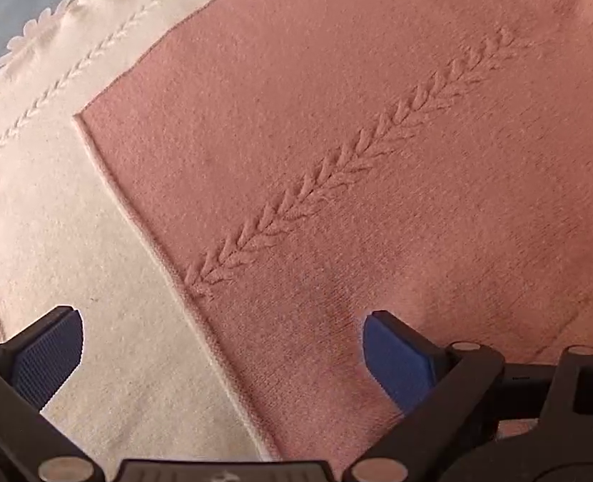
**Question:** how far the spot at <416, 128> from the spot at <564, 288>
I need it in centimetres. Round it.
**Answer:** 10cm

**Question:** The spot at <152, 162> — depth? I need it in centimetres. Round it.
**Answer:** 27cm

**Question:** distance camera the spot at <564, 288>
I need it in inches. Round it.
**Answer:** 6in

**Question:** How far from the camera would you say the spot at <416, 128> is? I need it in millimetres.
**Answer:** 219mm

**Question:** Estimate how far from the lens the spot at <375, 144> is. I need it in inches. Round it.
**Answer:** 9in

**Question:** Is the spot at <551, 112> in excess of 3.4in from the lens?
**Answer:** yes

